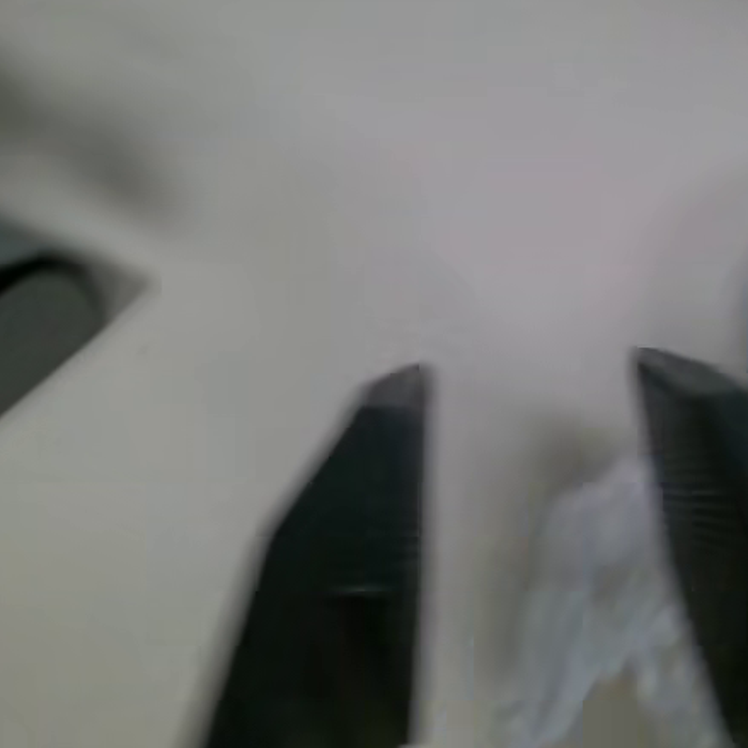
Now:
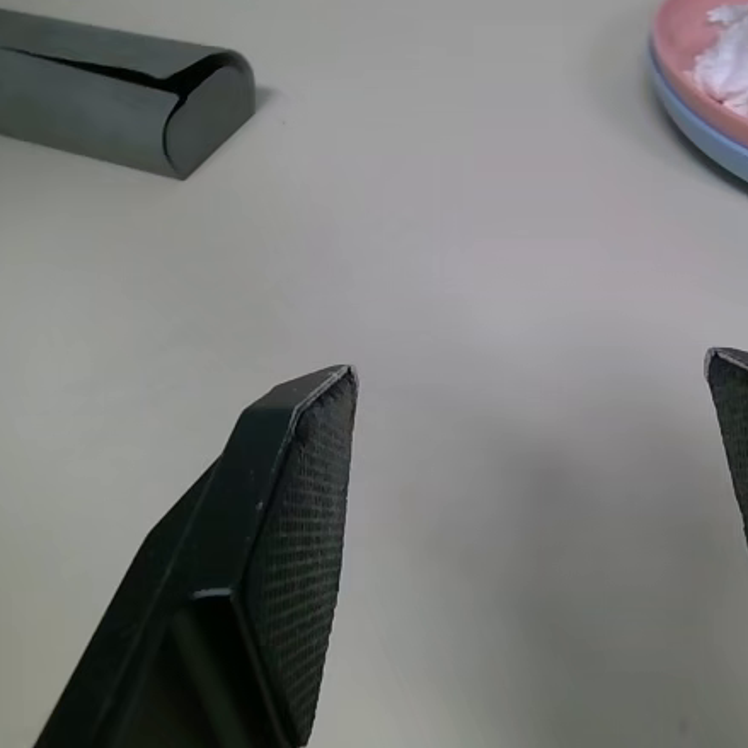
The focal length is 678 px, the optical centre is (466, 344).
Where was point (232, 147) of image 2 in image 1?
[55, 393]
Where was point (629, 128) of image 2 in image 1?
hidden
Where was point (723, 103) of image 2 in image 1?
out of view
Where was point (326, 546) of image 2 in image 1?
on the gripper
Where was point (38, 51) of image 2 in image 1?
out of view
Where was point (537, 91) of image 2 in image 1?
[566, 323]
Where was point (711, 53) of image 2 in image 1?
out of view
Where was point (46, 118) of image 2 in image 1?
out of view
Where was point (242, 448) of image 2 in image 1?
on the gripper
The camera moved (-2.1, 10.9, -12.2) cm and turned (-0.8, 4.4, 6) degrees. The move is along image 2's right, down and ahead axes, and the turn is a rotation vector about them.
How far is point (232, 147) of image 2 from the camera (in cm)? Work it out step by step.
Same point in image 1: (55, 393)
Lens distortion: small
With the camera's turn undone = (55, 393) rotated by (0.8, -4.4, -6) degrees = (-12, 433)
Parallax in y = 433 − 147 = 286 px
Pixels from centre = 433 − 344 = 89 px
Depth = (focal length × move down − pixels from centre × move ahead) ÷ parallax = (678 × 10.9 − 89 × (-12.2)) ÷ 286 = (7390.2 − (-1085.8)) ÷ 286 = 8476 ÷ 286 = 29.6 cm
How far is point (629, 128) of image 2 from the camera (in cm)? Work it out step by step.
Same point in image 1: hidden, so can't triangulate
Depth ≈ 29.9 cm
